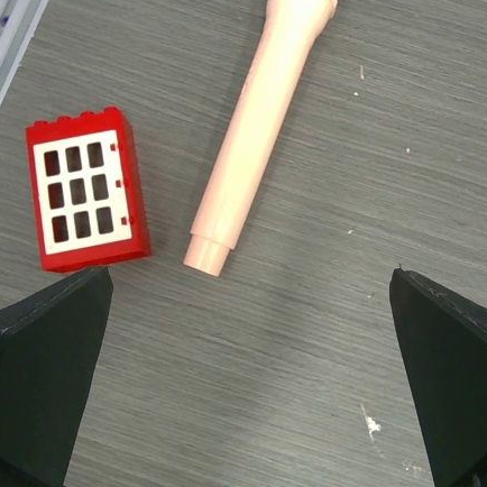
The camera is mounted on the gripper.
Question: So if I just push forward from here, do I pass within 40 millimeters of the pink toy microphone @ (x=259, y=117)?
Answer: No.

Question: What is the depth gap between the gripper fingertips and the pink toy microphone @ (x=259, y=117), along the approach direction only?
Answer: 173 millimeters.

